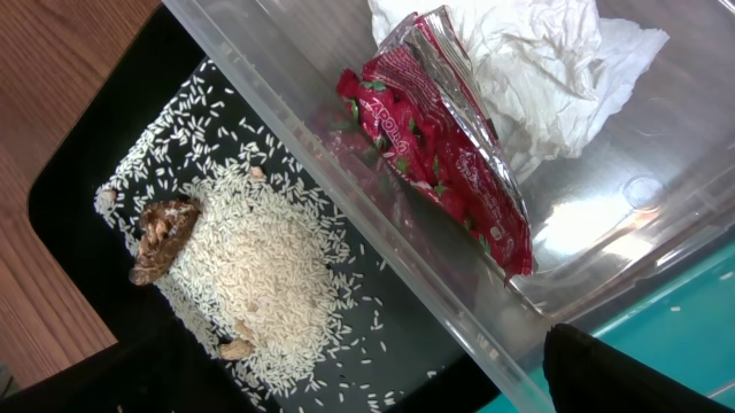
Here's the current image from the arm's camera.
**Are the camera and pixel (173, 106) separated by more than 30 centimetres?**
no

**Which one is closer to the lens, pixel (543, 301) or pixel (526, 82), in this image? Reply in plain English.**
Pixel (526, 82), I think.

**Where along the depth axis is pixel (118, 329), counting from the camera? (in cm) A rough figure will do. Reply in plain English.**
Maybe 23 centimetres.

